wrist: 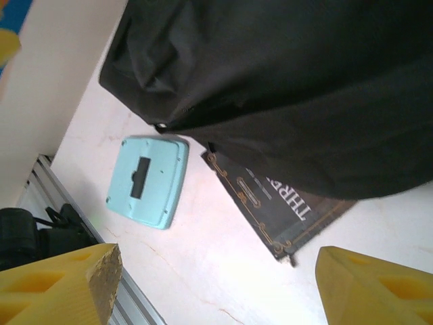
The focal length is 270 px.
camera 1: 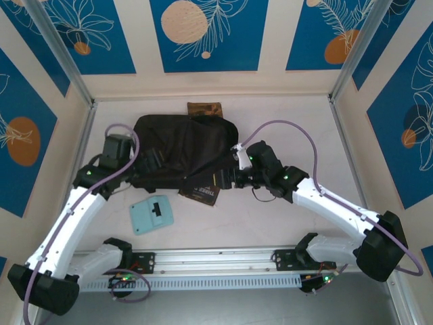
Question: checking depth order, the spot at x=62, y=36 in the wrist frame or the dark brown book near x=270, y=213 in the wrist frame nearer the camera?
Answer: The dark brown book near x=270, y=213 in the wrist frame.

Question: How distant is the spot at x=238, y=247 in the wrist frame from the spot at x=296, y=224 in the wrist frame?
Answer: About 7.2 cm.

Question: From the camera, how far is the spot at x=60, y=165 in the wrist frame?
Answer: About 56.6 cm.

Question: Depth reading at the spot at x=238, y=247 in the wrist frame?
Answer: About 28.3 cm.

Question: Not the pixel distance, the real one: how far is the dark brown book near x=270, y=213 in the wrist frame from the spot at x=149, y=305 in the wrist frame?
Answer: About 20.4 cm.

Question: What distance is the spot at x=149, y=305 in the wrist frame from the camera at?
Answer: About 33.3 cm.

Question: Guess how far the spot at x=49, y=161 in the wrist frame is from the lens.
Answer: About 62.4 cm.

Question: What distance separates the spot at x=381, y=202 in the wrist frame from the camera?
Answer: About 21.8 cm.

